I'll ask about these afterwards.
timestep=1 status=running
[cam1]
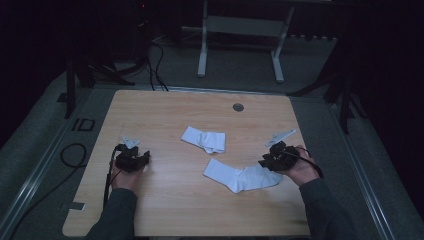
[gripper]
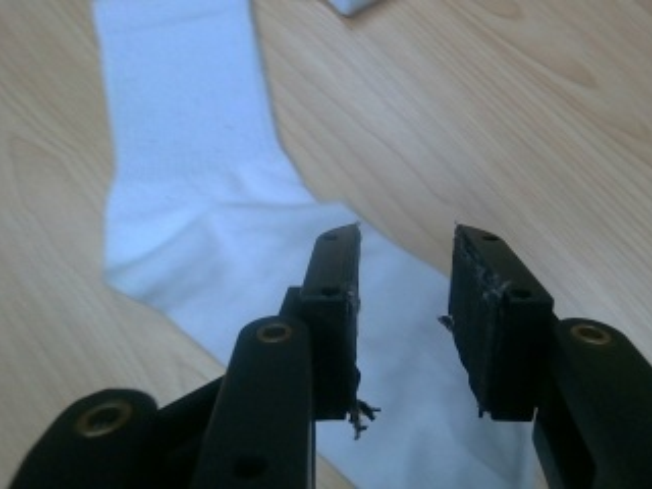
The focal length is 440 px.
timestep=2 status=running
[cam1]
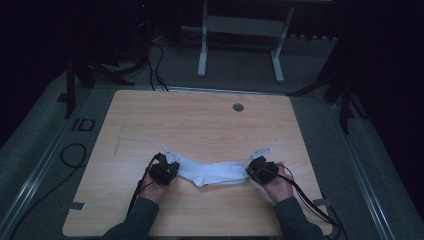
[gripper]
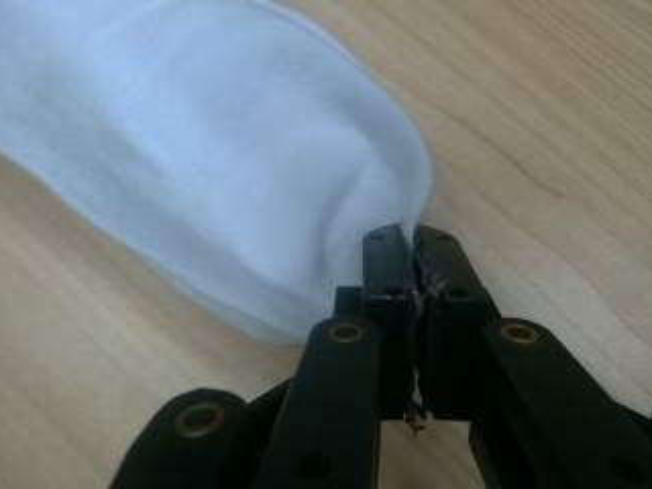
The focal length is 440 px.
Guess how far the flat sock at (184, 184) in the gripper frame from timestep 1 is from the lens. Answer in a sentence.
The depth of the flat sock at (184, 184) in the gripper frame from timestep 1 is 7.9 inches.
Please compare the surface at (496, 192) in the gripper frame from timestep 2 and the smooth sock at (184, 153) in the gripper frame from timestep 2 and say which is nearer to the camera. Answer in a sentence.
Between the surface at (496, 192) in the gripper frame from timestep 2 and the smooth sock at (184, 153) in the gripper frame from timestep 2, the one that comes first in depth is the smooth sock at (184, 153) in the gripper frame from timestep 2.
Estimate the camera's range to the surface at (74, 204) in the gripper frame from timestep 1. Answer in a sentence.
The depth at the surface at (74, 204) in the gripper frame from timestep 1 is 7.9 inches.
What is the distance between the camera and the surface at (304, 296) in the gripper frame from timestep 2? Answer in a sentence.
Looking through the camera, the surface at (304, 296) in the gripper frame from timestep 2 is about 4.2 inches away.
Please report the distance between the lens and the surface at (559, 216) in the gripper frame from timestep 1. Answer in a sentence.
The depth at the surface at (559, 216) in the gripper frame from timestep 1 is 7.4 inches.
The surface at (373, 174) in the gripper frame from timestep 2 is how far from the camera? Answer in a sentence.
The camera sees the surface at (373, 174) in the gripper frame from timestep 2 at a depth of 4.7 inches.
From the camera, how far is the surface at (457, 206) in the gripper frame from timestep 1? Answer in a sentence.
The estimated depth of the surface at (457, 206) in the gripper frame from timestep 1 from the camera is 7.6 inches.
